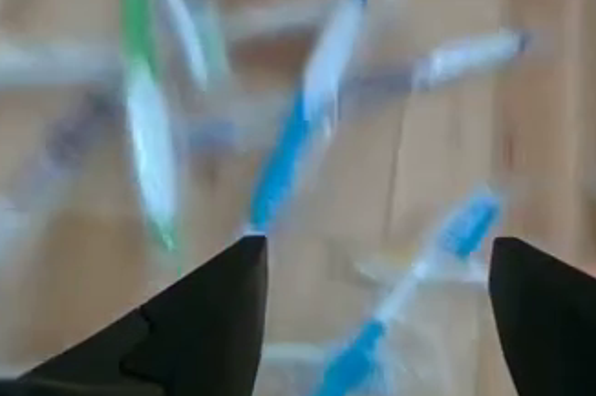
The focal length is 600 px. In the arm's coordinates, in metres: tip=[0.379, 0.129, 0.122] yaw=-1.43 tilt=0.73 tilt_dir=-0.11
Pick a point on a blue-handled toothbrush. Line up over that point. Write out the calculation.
Blue-handled toothbrush: at (368, 349)
Going straight down, the gripper lands at: (279, 317)
Gap right in the image ≈ 0.037 m
Gap up in the image ≈ -0.012 m
Image right, in the arm's axes = (cos(yaw), sin(yaw)) = (cos(-1.43), sin(-1.43)) = (0.140, -0.990)
Image up, in the arm's axes = (-sin(yaw), cos(yaw)) = (0.990, 0.140)
Move = gap right · image right + gap up · image up = 0.037 · (0.140, -0.990) + (-0.012) · (0.990, 0.140) = (-0.007, -0.038) m
Goal = tip + move = (0.379, 0.129) + (-0.007, -0.038) = (0.372, 0.091) m
Distance to move = √((-0.007)² + (-0.038)²) = 0.039 m
Lined up already (within 0.02 m)? 0.039 ≥ 0.02, so no
